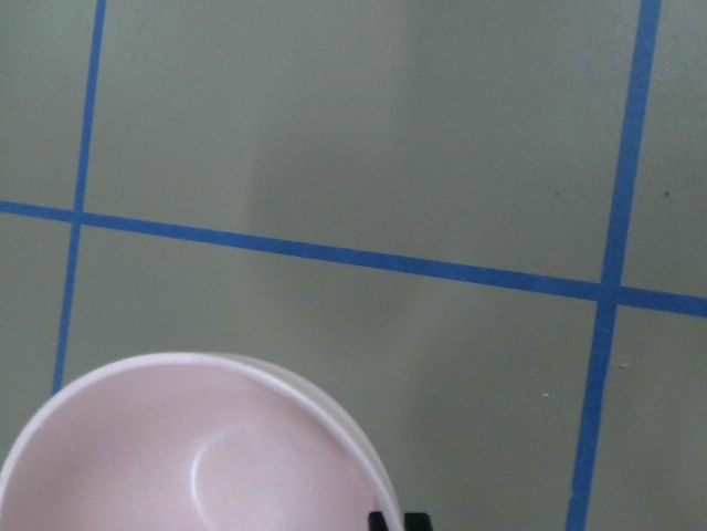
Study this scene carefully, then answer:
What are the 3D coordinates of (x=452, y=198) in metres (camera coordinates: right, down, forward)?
(0.061, -0.040, 0.316)

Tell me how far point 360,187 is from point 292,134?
64 mm

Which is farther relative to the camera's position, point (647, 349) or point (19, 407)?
point (19, 407)

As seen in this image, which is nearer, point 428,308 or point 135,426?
point 135,426

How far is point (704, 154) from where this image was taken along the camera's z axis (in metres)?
0.272

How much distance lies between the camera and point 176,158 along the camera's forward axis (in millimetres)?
386

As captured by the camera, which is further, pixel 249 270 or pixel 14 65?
pixel 14 65

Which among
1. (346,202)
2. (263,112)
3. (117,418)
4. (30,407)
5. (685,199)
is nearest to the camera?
(117,418)

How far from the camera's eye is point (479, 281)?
0.309 meters

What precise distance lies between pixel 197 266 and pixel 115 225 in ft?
0.277

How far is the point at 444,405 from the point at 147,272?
0.242 metres

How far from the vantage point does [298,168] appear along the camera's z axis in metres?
0.352

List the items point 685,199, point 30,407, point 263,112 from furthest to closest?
point 30,407
point 263,112
point 685,199

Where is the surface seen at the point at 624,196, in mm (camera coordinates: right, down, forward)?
(151, -38, 284)

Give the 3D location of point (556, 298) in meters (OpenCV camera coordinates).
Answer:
(0.117, 0.020, 0.295)

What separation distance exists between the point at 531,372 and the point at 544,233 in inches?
3.20

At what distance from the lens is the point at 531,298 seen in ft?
0.982

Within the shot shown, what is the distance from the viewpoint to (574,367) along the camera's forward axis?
11.45 inches

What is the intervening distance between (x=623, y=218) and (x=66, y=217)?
0.412 metres

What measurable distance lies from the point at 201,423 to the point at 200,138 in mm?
243

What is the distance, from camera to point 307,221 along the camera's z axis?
1.144ft

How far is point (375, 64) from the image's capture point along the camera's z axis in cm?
33.5

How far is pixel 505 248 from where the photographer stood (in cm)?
30.5
